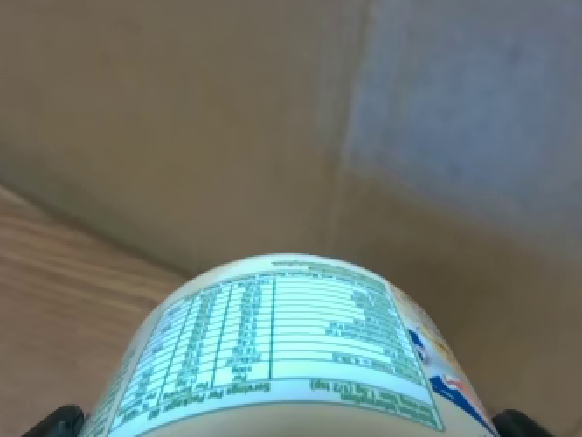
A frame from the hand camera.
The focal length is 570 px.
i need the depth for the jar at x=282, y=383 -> 0.071 m
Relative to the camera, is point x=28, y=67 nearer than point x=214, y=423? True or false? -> false
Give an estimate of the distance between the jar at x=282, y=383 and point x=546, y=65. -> 0.138 m
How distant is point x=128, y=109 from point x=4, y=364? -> 0.149 m
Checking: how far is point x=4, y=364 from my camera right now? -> 0.298 m
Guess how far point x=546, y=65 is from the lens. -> 0.166 m
